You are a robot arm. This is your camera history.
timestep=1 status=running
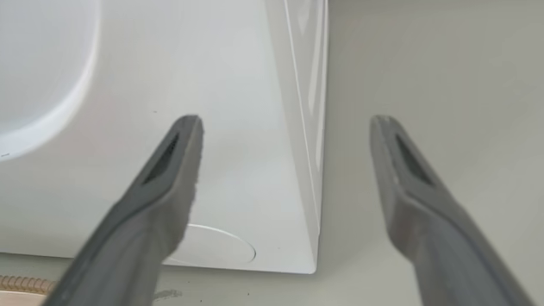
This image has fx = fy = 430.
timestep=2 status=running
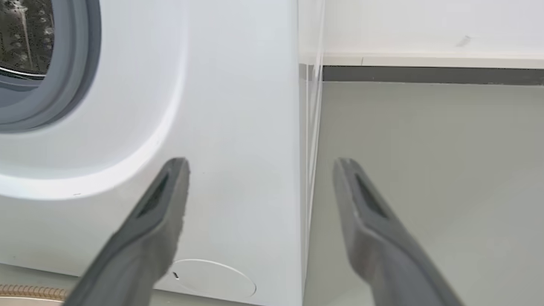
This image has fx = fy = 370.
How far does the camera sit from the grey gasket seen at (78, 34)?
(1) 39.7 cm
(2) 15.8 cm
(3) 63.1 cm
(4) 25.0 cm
4
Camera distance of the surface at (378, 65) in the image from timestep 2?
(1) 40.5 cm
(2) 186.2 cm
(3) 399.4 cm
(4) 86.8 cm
4
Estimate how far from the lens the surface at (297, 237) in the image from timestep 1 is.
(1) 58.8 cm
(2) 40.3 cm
2
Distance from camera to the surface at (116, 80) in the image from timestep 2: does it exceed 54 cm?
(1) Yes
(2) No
2
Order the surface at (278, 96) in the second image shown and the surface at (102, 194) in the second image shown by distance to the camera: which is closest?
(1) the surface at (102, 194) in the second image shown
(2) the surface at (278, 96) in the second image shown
2
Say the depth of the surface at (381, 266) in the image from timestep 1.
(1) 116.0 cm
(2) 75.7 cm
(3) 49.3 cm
3
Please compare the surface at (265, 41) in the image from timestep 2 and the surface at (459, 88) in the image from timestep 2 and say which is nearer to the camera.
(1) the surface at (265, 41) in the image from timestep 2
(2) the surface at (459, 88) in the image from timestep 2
1
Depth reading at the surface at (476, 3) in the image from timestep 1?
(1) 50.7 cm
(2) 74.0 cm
2
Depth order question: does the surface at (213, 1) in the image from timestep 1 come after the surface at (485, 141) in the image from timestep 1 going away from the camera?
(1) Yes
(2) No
2
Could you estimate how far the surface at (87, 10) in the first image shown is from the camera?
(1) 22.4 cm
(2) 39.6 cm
1
